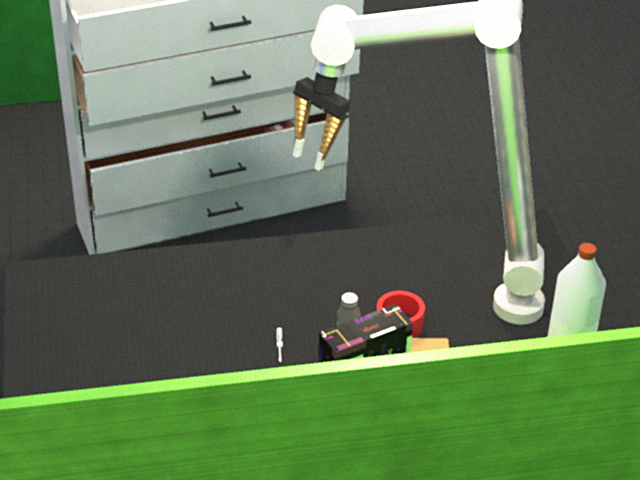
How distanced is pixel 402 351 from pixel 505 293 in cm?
36.8

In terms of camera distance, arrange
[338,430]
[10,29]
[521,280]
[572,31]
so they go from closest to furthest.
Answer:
[338,430] → [521,280] → [10,29] → [572,31]

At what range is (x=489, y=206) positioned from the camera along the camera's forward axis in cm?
407.7

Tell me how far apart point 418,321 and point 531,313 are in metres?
0.233

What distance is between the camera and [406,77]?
4.643 meters

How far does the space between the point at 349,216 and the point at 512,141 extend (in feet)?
5.241

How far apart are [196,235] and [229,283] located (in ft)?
3.851

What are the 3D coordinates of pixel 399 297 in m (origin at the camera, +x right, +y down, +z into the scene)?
(0.161, 0.116, 2.704)

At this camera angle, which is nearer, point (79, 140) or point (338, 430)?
point (338, 430)

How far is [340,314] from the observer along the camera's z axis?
2575mm

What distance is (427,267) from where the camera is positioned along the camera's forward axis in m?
2.840

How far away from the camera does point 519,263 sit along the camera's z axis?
8.610 feet

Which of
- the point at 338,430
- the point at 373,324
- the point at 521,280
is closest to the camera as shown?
the point at 338,430

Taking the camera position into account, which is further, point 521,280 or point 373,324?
point 521,280

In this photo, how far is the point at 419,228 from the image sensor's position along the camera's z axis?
2943mm

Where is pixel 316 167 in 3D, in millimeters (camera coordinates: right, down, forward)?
(-7, -140, 2576)

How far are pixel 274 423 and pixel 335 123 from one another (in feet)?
2.540

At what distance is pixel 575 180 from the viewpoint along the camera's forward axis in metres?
4.189

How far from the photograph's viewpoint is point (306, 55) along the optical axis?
3.582 metres

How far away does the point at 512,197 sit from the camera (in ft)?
8.315

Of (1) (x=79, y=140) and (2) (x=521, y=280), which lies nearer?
(2) (x=521, y=280)

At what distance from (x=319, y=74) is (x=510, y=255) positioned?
52.9cm

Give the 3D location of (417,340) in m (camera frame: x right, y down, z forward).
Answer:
(0.192, 0.198, 2.634)
